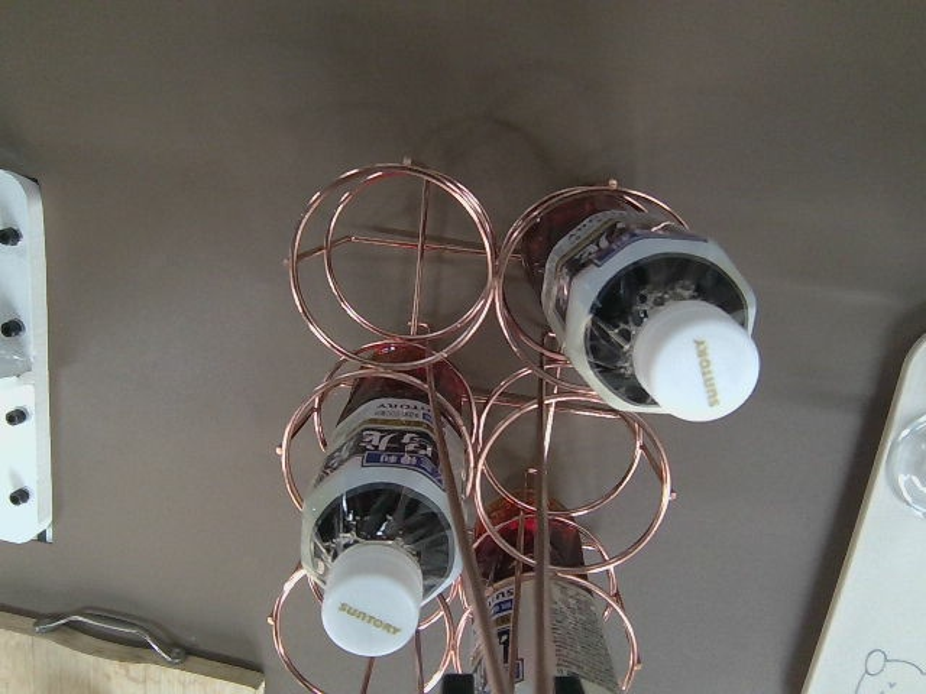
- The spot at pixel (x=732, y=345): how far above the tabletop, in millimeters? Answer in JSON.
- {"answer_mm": 213}
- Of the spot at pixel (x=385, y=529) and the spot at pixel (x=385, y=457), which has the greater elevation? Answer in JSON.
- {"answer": "spot at pixel (x=385, y=529)"}
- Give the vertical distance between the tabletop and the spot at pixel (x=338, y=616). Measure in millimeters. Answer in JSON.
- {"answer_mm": 225}
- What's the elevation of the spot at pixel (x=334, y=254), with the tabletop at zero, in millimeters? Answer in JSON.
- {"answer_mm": 0}
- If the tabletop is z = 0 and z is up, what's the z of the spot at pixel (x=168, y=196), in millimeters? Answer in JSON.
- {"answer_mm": 0}
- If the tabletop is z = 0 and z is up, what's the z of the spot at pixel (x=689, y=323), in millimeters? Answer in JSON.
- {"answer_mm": 213}
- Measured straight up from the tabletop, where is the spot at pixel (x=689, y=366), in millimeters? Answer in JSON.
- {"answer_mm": 214}
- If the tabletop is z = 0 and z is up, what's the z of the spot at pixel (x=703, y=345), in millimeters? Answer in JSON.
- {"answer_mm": 214}
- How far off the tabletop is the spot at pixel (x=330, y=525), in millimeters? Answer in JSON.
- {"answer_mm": 195}
